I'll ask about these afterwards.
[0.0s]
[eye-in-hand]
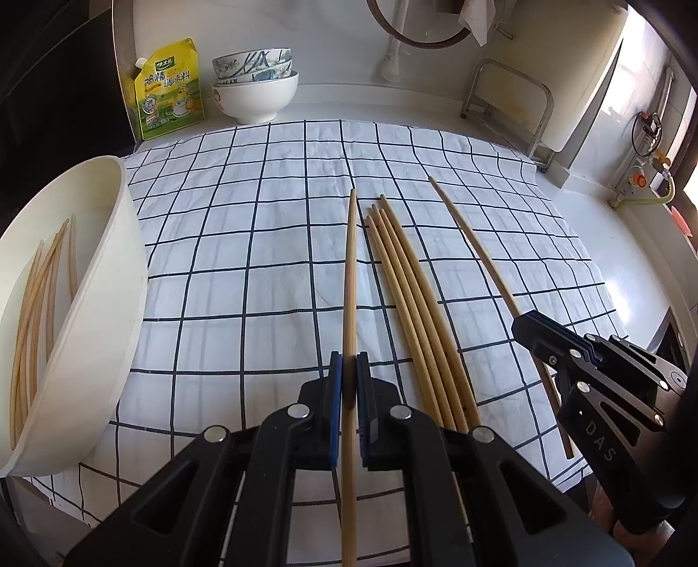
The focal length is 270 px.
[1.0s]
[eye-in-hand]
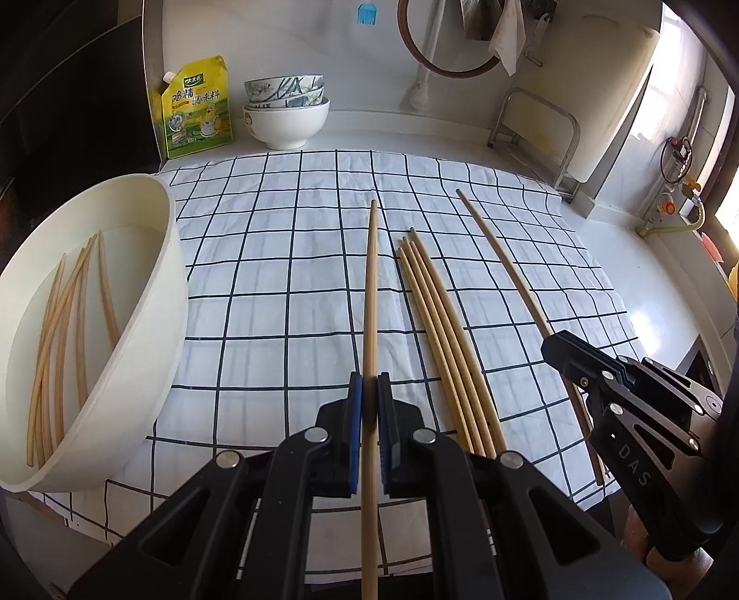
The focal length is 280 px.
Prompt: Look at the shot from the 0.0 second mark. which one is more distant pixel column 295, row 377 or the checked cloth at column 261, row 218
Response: The checked cloth at column 261, row 218.

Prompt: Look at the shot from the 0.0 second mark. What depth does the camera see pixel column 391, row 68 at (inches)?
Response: 14.3 inches.

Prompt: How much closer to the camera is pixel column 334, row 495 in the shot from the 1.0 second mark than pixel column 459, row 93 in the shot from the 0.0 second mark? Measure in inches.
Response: 14.3 inches.

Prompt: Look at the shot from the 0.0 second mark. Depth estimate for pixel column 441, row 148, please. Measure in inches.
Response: 12.5 inches.

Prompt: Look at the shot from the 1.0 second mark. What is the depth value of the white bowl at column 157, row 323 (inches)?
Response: 4.7 inches.

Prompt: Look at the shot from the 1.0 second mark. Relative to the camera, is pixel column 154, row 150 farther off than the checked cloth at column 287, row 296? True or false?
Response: True.

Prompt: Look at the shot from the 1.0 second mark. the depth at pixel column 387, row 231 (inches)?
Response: 10.8 inches.

